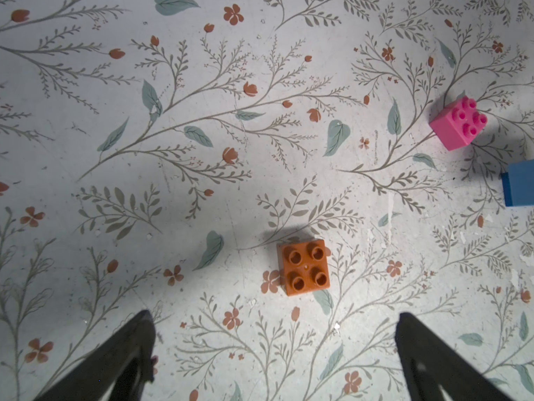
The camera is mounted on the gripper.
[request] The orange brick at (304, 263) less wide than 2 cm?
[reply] No.
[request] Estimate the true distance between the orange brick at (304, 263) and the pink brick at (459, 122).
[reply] 18 cm.
